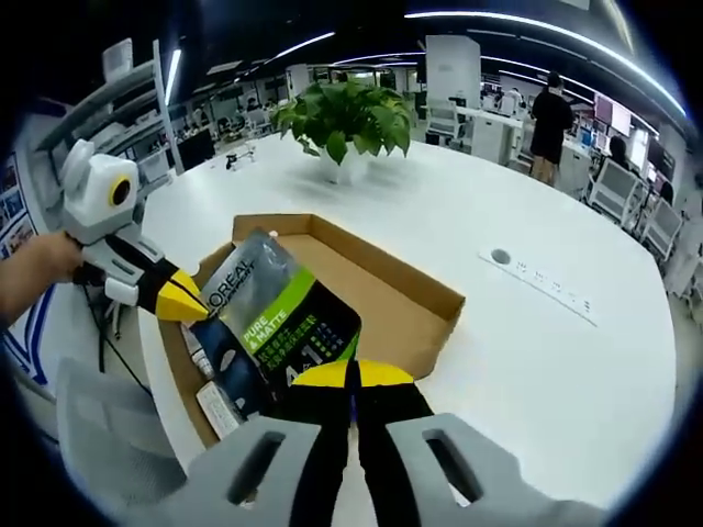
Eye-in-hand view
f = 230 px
1. How far is the potted plant at column 343, row 119 from me, looking through this camera?
Approximately 0.463 m.
2. How much distance separates the camera from the spot at pixel column 432, row 400?
Approximately 0.213 m.
3. How much more distant than the small white carton at column 218, row 408 is the spot at pixel column 216, row 81?
Approximately 3.883 m.
4. In this picture, how far from the camera is the spot at pixel column 171, row 305?
Approximately 0.139 m.
